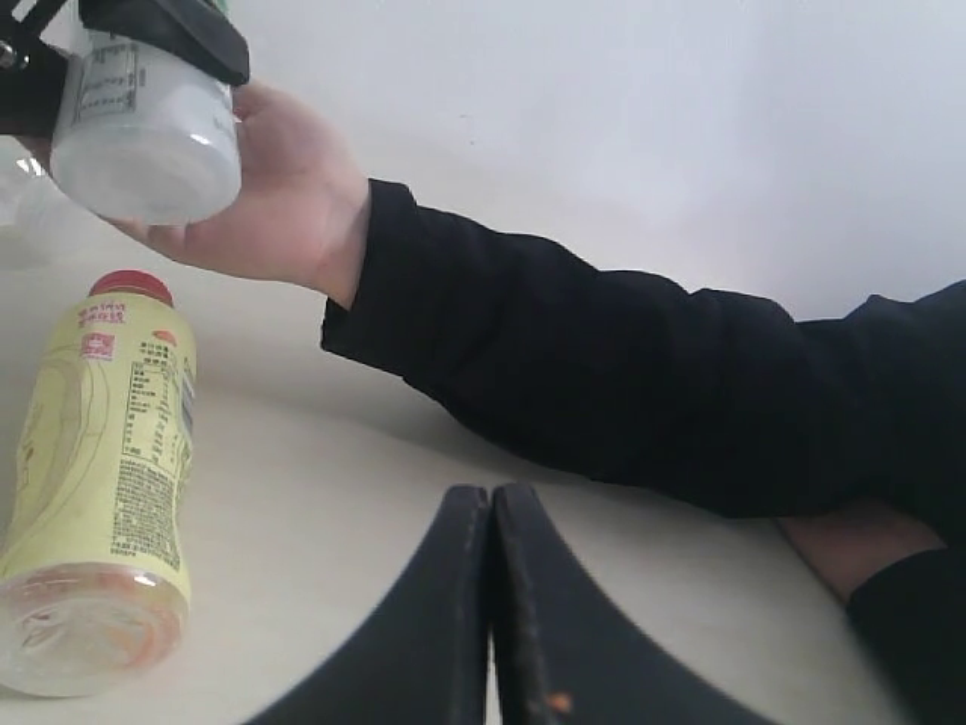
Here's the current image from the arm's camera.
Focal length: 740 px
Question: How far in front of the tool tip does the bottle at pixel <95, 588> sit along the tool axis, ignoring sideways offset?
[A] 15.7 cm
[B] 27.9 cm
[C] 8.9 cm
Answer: C

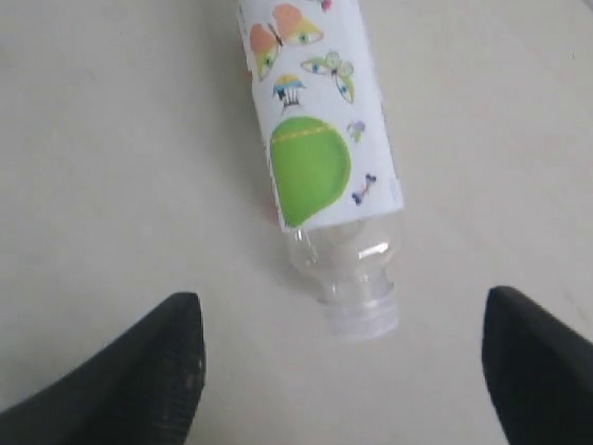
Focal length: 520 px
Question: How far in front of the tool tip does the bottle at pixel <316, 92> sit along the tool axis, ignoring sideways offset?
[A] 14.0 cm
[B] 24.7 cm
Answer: A

